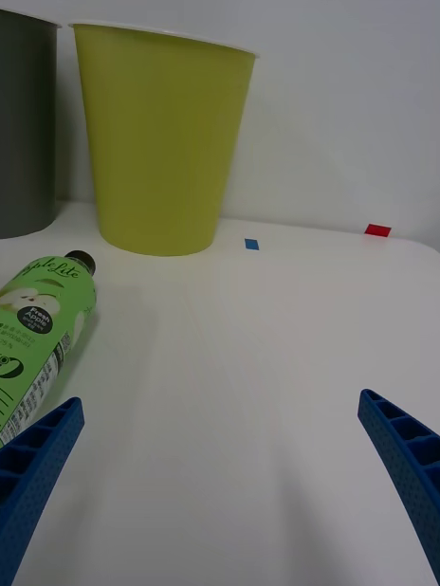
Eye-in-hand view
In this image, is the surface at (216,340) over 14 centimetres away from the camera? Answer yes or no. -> Yes
